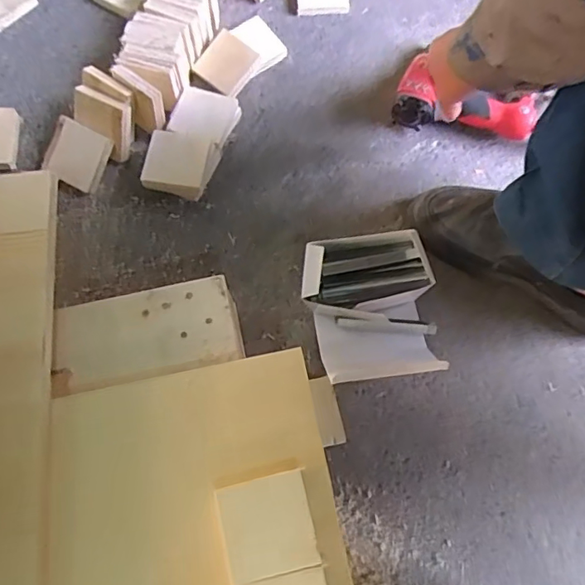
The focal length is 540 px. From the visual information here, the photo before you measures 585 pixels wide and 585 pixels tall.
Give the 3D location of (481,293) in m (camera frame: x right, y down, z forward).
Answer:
(0.223, 0.001, 0.634)

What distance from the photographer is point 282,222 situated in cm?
67.2

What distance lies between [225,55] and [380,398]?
48.4cm

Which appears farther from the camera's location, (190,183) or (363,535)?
(190,183)

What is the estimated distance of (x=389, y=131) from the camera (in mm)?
709

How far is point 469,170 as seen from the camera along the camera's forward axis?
2.268 ft

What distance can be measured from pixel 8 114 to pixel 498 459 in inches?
29.00

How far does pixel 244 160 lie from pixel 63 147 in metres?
0.225

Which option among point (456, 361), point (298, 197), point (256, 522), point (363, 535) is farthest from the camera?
point (298, 197)

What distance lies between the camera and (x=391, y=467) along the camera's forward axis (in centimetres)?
58.1

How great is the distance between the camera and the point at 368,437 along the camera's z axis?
591mm

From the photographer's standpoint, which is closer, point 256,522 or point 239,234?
point 256,522

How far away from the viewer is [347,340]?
23.94 inches

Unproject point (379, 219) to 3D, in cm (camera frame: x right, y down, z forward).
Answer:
(11.0, -9.2, 67.3)

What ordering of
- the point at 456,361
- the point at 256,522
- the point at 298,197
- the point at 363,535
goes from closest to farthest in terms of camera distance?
1. the point at 256,522
2. the point at 363,535
3. the point at 456,361
4. the point at 298,197

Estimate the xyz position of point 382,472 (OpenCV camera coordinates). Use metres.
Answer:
(0.097, 0.195, 0.580)

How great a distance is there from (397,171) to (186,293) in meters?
0.332

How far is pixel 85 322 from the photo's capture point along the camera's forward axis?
51.9 centimetres

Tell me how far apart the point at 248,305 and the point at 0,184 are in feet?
0.935

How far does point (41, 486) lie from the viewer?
1.504 feet

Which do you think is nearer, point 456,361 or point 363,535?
point 363,535

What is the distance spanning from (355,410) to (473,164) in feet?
1.157

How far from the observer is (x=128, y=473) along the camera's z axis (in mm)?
473
